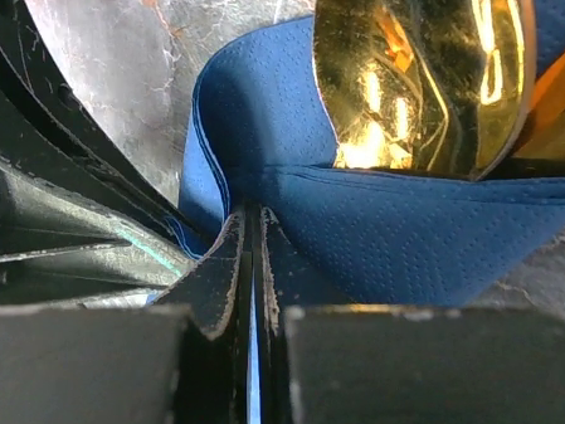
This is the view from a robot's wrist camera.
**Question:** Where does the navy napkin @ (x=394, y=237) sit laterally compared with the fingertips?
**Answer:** right 0.029 metres

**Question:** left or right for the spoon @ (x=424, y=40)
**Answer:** right

